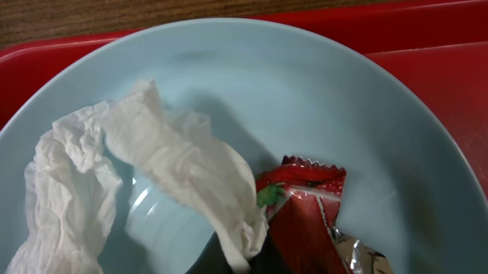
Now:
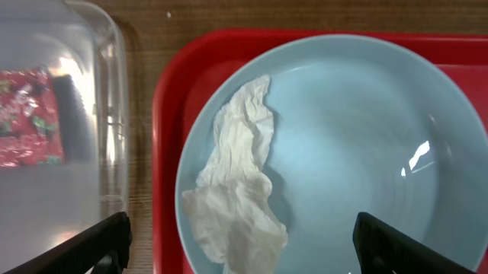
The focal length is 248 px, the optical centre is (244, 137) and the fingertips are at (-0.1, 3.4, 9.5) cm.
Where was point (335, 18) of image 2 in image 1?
[208, 9]
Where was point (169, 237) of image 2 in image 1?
out of view
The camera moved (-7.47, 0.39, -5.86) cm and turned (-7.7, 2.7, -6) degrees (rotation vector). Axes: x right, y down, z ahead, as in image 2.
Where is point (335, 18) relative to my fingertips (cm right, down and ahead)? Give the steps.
Match in image 1: (208, 9)
Lens distortion: small
Without the rotation = (208, 9) rotated by (7.7, -2.7, 6) degrees = (209, -42)
Parallax in x = 209 - 335 = -126 px
Pixels from centre = 209 - 244 = -35 px
Depth = (focal length * move right - pixels from centre * move ahead) / parallax = (248 * (-7.47) - (-35) * (-5.86)) / (-126) = (-1852.56 - 205.1) / (-126) = -2057.66 / (-126) = 16.3 cm
Right of the camera = (x - centre x) * depth / focal length = (335 - 244) * 16.3 / 248 = 6.0 cm
Down from the camera = (y - centre y) * depth / focal length = (18 - 137) * 16.3 / 248 = -7.8 cm
From the fingertips = (right, down, depth) - fingertips = (6.0, -7.8, 16.3) - (-0.1, 3.4, 9.5) = (6.1, -11.2, 6.8) cm
Between the fingers? no
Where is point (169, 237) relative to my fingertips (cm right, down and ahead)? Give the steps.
Match in image 1: out of view, so can't triangulate
Estimated depth ≈ 15.4 cm
Right of the camera = (x - centre x) * depth / focal length = (169 - 244) * 15.4 / 248 = -4.7 cm
Down from the camera = (y - centre y) * depth / focal length = (237 - 137) * 15.4 / 248 = 6.2 cm
From the fingertips = (right, down, depth) - fingertips = (-4.7, 6.2, 15.4) - (-0.1, 3.4, 9.5) = (-4.6, 2.8, 5.9) cm
Between the fingers? no
